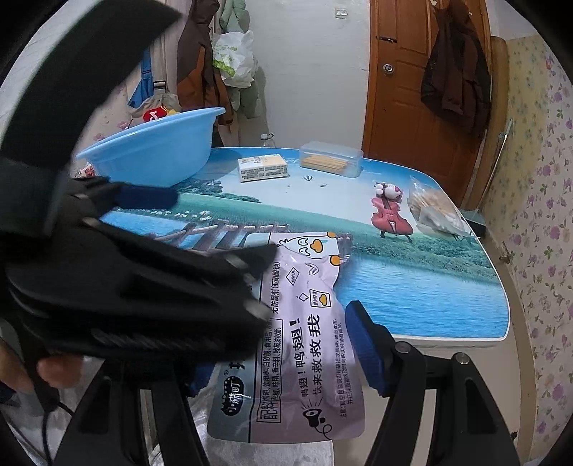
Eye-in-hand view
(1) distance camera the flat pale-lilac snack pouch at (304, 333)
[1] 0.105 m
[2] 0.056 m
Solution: 1
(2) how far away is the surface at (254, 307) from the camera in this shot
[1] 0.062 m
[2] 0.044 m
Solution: 1
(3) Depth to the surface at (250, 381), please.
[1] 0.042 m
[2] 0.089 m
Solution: 2
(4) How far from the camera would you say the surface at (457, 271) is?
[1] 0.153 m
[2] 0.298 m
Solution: 1
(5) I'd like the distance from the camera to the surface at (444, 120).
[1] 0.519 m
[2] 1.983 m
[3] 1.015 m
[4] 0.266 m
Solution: 3
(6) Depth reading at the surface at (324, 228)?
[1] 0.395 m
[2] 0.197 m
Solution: 2
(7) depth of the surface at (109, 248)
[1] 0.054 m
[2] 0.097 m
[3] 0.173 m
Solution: 1
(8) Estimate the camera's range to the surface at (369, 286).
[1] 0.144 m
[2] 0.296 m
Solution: 1
